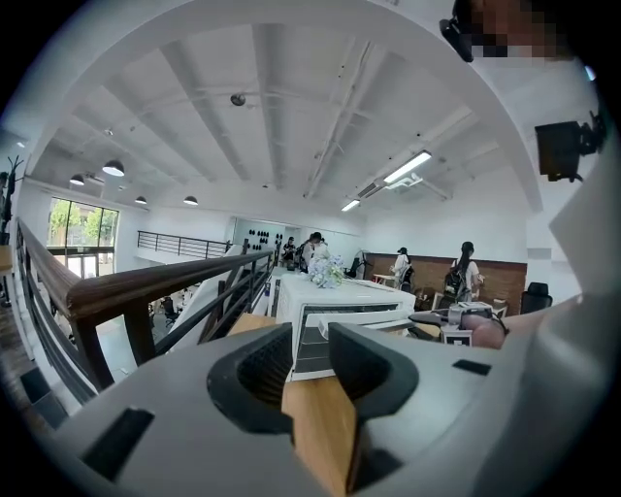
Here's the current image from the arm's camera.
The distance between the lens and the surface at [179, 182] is 505 cm.
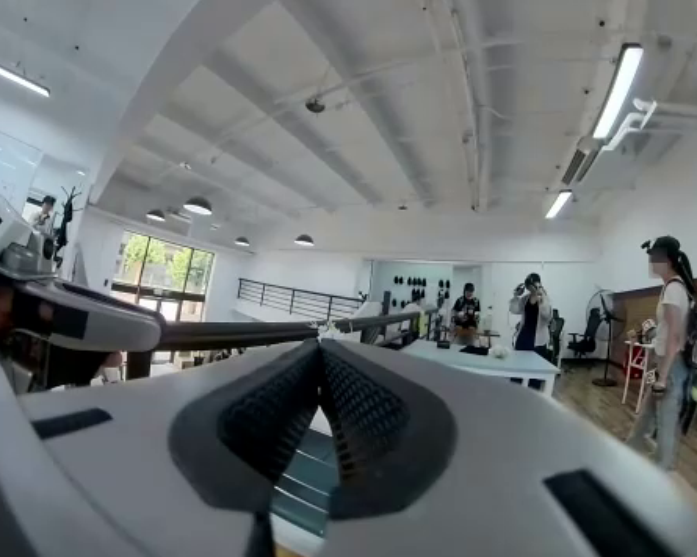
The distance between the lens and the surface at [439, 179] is 464 cm.
